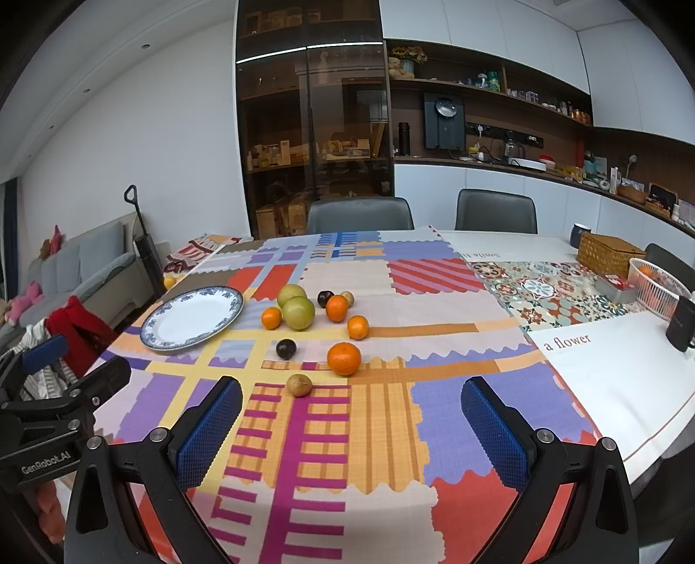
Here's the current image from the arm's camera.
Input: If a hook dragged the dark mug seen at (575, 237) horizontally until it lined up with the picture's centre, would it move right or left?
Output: left
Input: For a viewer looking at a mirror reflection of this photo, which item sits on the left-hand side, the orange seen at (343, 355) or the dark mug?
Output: the dark mug
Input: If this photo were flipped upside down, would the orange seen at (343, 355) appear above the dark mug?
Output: yes
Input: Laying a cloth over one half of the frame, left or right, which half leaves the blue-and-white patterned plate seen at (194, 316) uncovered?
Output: right
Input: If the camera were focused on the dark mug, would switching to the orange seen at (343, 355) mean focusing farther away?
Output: no
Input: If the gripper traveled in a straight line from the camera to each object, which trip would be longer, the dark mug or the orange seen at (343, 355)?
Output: the dark mug
